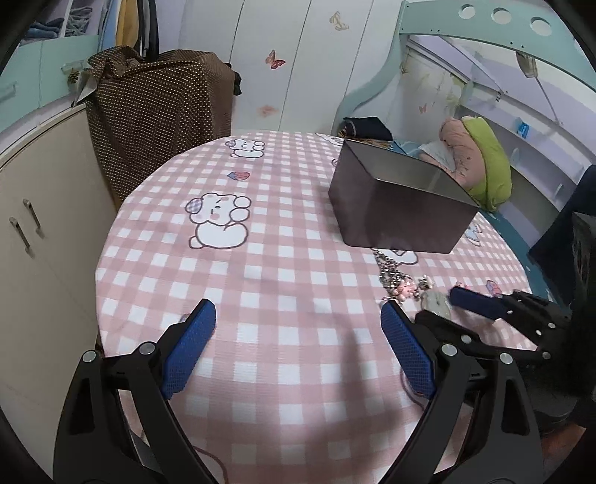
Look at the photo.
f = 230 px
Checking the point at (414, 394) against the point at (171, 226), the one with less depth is the point at (414, 394).
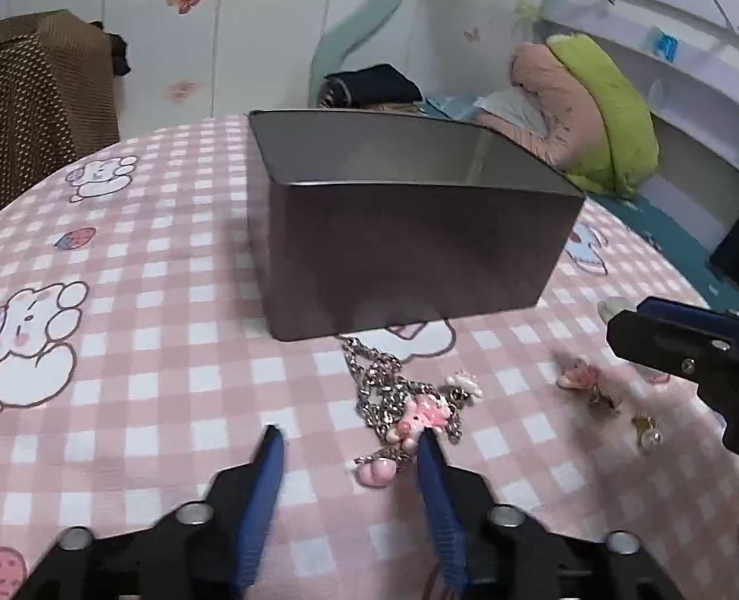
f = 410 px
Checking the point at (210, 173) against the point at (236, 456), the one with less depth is the point at (236, 456).
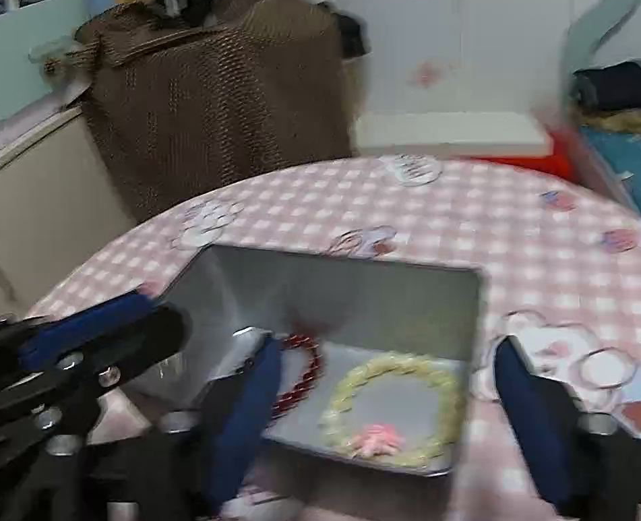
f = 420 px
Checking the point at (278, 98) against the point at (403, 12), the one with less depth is the point at (278, 98).
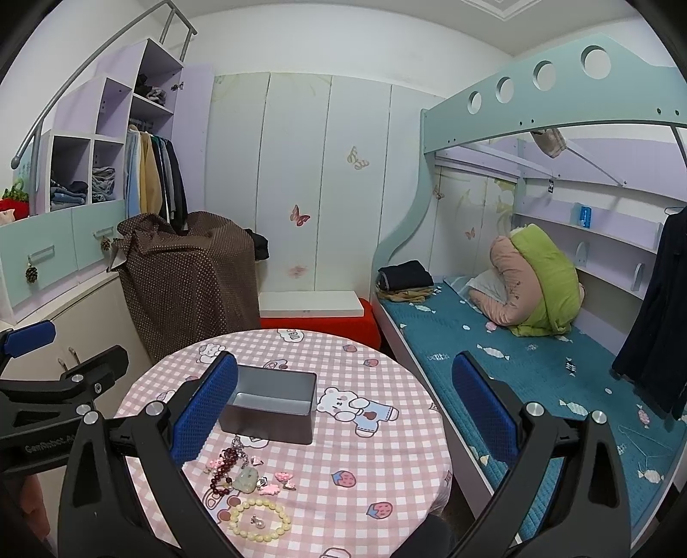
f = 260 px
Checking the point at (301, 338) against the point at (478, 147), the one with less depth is the point at (301, 338).
